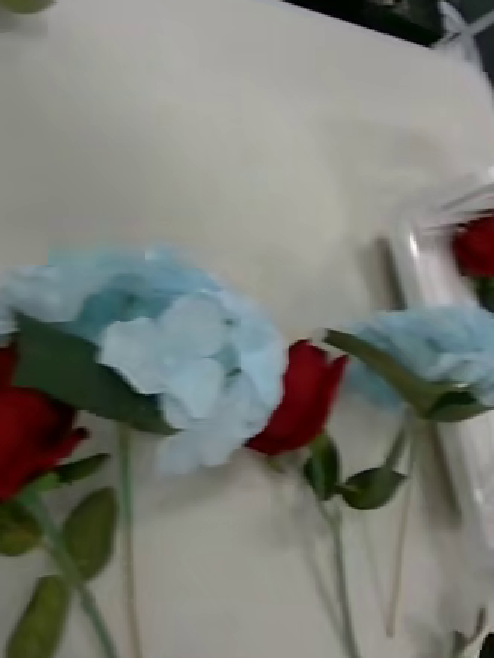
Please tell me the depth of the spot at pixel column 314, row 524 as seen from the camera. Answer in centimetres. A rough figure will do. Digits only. 46
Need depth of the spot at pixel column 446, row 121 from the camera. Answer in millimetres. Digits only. 771
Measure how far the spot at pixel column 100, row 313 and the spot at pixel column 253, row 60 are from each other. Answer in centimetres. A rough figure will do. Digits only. 33
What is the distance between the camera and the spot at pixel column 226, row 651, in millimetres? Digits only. 376
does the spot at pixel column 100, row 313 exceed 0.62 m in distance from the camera No.
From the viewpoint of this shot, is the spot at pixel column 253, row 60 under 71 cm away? Yes.
